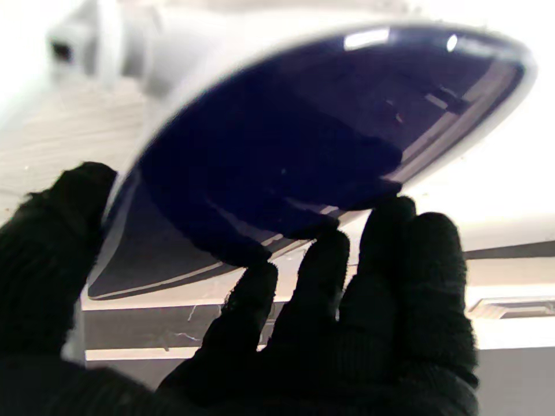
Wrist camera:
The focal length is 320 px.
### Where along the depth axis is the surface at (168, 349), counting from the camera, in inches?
15.1

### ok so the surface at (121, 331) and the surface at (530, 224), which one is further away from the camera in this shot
surface at (121, 331)

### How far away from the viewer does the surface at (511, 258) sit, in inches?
16.8

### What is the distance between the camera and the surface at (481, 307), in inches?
15.8

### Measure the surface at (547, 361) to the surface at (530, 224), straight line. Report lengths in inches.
7.1

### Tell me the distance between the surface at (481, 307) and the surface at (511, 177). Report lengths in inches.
10.0

